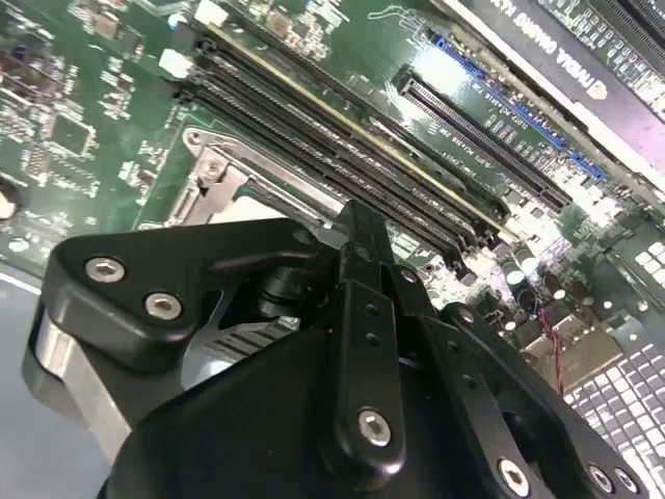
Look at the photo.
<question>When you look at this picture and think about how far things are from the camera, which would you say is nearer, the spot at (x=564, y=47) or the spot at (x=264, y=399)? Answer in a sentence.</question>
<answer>In this photo, of the spot at (x=564, y=47) and the spot at (x=264, y=399), the one closer to the camera is the spot at (x=264, y=399).</answer>
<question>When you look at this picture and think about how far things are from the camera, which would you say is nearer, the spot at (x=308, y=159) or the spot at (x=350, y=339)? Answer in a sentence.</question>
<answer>In this photo, of the spot at (x=308, y=159) and the spot at (x=350, y=339), the one closer to the camera is the spot at (x=350, y=339).</answer>
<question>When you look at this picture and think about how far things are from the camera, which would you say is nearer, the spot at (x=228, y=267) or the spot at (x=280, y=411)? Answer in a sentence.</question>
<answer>In this photo, of the spot at (x=228, y=267) and the spot at (x=280, y=411), the one closer to the camera is the spot at (x=280, y=411).</answer>
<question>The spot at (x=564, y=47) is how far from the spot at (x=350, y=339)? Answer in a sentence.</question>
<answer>The estimated distance from the spot at (x=564, y=47) to the spot at (x=350, y=339) is 7.8 cm.</answer>
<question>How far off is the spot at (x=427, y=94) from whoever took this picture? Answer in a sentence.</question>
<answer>The scene depth at the spot at (x=427, y=94) is 15.6 cm.</answer>
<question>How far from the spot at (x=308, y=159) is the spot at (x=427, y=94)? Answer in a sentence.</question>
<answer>In the real scene, the spot at (x=427, y=94) and the spot at (x=308, y=159) are separated by 5.6 cm, point to point.</answer>
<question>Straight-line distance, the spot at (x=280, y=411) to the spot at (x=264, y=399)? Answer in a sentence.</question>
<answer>Taking depth into account, the spot at (x=280, y=411) and the spot at (x=264, y=399) are 0.3 cm apart.</answer>
